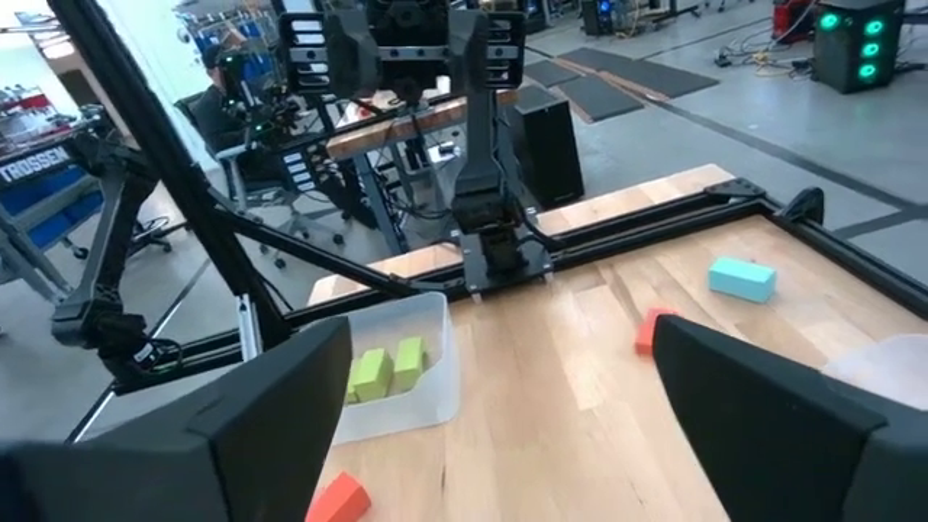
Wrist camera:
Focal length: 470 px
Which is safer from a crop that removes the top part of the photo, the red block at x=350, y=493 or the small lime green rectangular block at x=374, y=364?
the red block
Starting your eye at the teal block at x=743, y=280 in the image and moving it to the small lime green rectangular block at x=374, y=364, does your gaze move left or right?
left
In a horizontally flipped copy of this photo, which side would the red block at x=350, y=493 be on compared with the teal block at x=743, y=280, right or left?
right
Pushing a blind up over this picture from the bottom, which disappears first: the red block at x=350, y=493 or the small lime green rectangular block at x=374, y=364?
the red block
